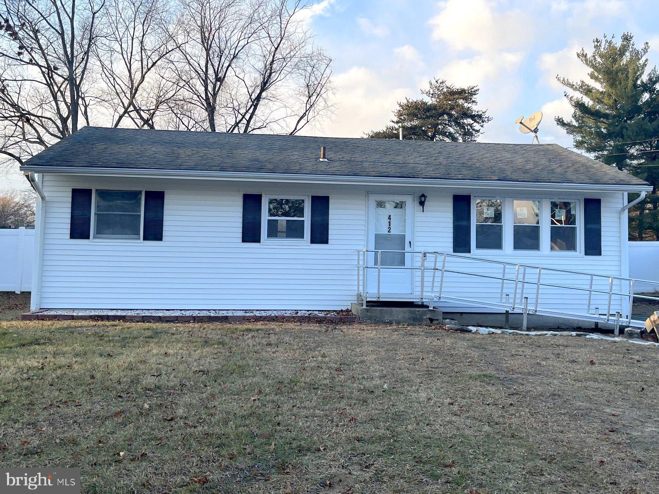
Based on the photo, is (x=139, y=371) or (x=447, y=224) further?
(x=447, y=224)

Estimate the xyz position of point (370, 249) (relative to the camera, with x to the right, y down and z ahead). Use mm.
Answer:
(859, 48, 10820)

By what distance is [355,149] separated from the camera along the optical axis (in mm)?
12594

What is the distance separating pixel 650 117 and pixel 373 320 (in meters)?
22.7

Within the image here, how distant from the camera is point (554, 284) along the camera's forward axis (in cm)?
1085

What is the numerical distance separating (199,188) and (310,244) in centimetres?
252

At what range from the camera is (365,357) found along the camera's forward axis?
6.65 metres

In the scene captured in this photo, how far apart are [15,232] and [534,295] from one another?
1382 cm

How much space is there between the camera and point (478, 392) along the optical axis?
5234 millimetres

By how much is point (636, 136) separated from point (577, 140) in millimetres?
2944

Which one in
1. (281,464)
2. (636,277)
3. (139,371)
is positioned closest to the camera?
(281,464)

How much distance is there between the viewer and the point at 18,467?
338 cm

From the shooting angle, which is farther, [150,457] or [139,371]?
[139,371]

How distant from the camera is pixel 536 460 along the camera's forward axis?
3.66 m

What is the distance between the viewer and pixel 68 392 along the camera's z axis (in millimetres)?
4879

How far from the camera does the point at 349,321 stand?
9.66 m

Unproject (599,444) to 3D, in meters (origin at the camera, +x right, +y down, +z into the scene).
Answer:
(2.10, 1.54, 3.98)

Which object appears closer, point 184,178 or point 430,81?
point 184,178

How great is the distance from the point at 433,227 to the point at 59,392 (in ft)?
25.7

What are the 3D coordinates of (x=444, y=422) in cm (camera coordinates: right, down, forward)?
(98, 150, 437)

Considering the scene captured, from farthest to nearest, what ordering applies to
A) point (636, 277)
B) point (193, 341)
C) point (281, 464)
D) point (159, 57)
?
point (159, 57)
point (636, 277)
point (193, 341)
point (281, 464)

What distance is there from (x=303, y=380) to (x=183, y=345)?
2.34m

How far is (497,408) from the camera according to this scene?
475 cm
